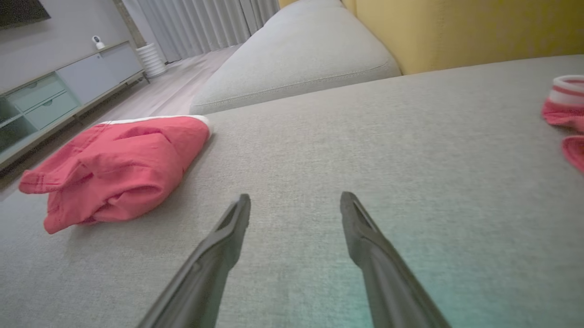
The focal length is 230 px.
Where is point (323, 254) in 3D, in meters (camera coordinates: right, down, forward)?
(0.020, 0.045, 0.141)

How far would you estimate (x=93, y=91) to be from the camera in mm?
2062

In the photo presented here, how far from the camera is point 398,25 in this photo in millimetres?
532

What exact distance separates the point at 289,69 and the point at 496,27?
0.404 metres

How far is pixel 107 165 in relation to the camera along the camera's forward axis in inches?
6.61

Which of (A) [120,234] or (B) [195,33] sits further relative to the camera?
(B) [195,33]

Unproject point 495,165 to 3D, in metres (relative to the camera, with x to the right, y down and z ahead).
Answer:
(0.146, -0.012, 0.157)

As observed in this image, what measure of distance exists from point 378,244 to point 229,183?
16.2cm

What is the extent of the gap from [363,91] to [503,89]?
5.91 inches

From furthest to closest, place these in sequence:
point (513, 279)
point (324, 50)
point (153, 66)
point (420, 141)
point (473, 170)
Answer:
point (153, 66) > point (324, 50) > point (420, 141) > point (473, 170) > point (513, 279)

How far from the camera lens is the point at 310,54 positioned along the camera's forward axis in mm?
572

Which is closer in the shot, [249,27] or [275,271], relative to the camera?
[275,271]

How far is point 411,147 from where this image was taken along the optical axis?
0.189 metres

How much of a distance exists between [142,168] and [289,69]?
0.474 meters

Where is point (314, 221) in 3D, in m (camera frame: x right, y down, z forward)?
(0.016, 0.028, 0.159)

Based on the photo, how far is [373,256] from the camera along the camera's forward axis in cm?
7.5

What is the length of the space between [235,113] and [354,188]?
25.8 centimetres

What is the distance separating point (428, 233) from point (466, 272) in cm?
2.7

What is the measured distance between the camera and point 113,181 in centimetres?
17.0

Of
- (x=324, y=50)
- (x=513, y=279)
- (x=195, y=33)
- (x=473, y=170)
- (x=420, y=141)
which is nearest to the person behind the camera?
(x=513, y=279)

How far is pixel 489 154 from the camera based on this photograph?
16.5 cm

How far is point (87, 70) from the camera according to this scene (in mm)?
2016

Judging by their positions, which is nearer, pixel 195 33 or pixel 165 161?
pixel 165 161
